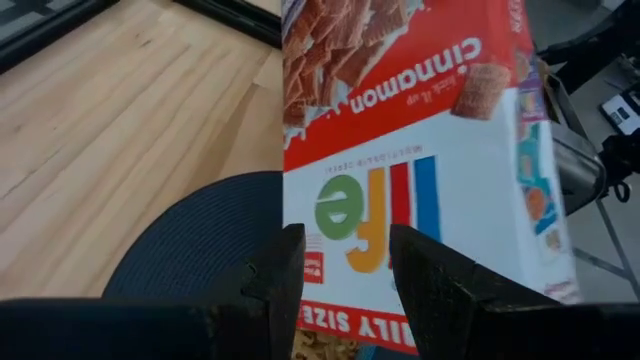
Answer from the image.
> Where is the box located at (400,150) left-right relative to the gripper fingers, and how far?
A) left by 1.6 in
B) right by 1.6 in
B)
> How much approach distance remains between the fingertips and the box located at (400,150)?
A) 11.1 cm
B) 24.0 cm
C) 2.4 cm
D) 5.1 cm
A)
